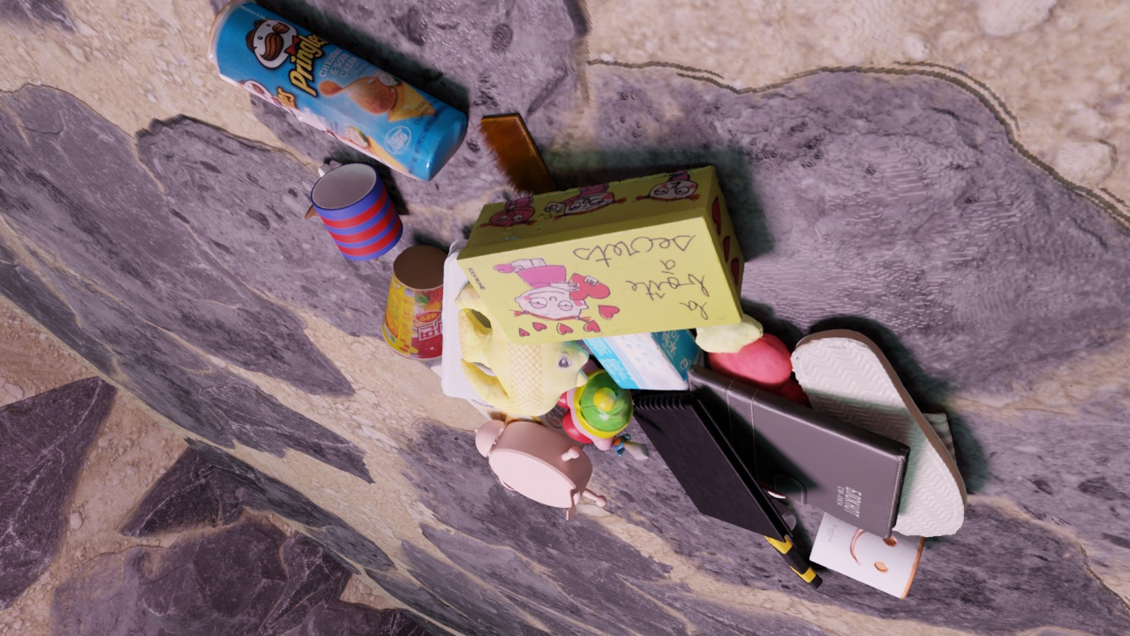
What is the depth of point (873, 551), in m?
0.872
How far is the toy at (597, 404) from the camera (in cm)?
92.6
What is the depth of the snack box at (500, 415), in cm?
106.9
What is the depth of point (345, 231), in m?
0.924
